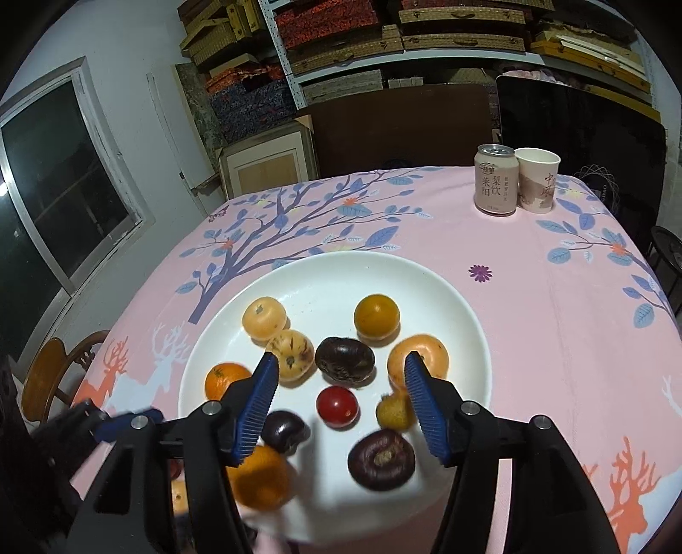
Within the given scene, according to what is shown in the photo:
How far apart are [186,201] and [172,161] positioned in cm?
26.2

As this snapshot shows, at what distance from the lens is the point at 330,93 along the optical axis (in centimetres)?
100.4

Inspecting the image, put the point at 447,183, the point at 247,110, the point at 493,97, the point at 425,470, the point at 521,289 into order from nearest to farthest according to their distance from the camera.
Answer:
the point at 425,470
the point at 521,289
the point at 447,183
the point at 493,97
the point at 247,110

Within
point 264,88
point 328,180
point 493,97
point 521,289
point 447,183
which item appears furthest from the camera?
point 264,88

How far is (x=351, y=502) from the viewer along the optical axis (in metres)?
0.131

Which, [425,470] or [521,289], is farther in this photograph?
[521,289]

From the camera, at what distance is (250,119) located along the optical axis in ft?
4.062

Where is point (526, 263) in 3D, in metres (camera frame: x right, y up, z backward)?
(0.206, 0.031, -0.243)

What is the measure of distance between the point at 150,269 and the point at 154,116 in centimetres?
87.4

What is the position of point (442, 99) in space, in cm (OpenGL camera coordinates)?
(42.0, 80.9, -83.7)

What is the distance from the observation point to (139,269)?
1.070 m

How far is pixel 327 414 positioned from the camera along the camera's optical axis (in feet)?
0.531

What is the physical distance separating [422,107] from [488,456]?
1.223 meters

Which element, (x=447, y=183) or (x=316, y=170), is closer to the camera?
(x=447, y=183)

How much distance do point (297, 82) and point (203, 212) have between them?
0.932 meters

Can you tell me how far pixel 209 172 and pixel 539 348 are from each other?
1747 millimetres

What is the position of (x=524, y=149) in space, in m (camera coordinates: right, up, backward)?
(0.271, 0.211, -0.280)

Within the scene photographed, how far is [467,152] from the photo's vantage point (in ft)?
3.120

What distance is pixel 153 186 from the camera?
1055 mm

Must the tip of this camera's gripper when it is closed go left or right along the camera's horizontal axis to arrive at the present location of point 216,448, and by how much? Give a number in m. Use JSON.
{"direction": "left", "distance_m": 0.037}

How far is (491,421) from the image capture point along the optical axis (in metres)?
0.066

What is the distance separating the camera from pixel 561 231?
0.256 meters

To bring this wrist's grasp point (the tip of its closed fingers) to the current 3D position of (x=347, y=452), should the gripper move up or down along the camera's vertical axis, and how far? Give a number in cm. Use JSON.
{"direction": "down", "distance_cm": 7.8}

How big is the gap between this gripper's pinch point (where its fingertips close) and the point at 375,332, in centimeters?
7.8

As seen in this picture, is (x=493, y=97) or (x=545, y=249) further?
(x=493, y=97)

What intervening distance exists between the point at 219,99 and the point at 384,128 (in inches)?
41.84

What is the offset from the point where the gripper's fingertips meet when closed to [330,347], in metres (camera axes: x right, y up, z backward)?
(-0.010, -0.004, -0.056)
